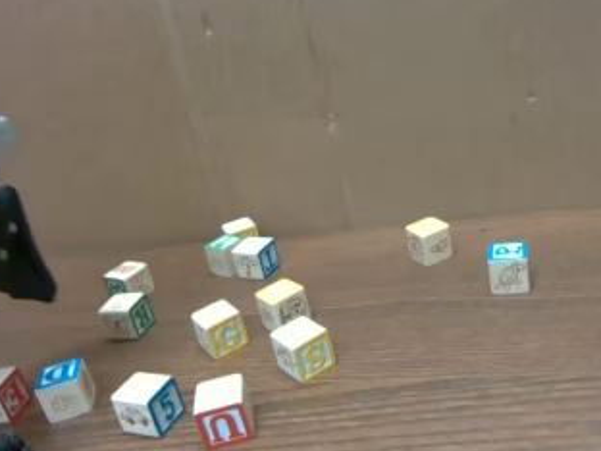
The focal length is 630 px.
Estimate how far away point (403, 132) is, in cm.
60.7
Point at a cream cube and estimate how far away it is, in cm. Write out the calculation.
Location: (222, 332)
Edge pixels: (208, 305), (231, 352)
Apparent size = sqrt((231 - 208)^2 + (352 - 305)^2) = 52 px
Physical size ≈ 4.0 cm
Distance = focal length * physical size / apparent size = 630 * 4.0 / 52 = 48.5 cm
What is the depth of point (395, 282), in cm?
53.8
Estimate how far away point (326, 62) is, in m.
0.59
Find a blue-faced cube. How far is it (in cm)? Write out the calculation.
Location: (509, 251)
Edge pixels: (508, 241), (508, 293)
Apparent size = 293 - 241 = 52 px
Physical size ≈ 4.1 cm
Distance = focal length * physical size / apparent size = 630 * 4.1 / 52 = 49.7 cm
